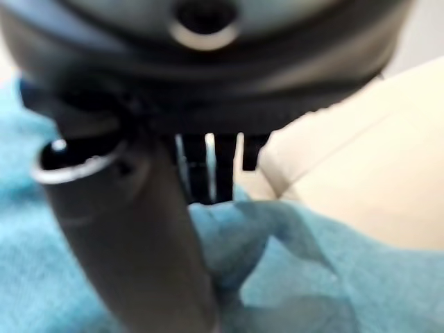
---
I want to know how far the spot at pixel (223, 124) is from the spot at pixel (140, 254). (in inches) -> 1.8 inches.
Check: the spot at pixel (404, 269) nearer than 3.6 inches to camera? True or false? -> False.
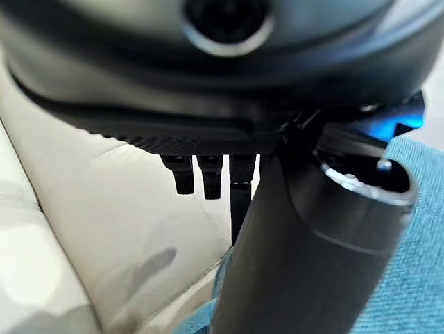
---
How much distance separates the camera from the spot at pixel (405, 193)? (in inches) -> 2.2 inches.
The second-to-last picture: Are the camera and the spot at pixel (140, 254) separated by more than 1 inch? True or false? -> True.
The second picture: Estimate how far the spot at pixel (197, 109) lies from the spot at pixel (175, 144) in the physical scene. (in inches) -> 0.8 inches.
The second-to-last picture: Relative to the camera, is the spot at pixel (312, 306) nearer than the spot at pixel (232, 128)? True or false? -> False.
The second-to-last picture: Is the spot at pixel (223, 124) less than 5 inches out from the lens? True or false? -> True.
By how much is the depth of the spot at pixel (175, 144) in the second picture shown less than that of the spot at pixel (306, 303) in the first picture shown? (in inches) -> 1.6 inches.
